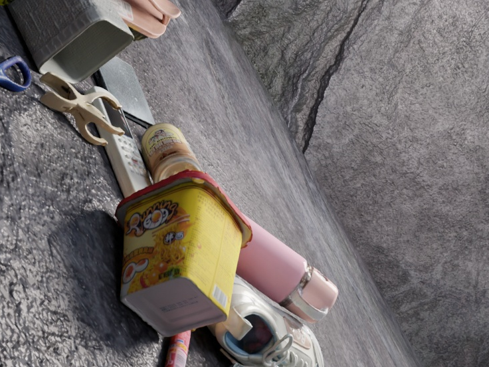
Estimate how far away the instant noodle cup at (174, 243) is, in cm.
58.6
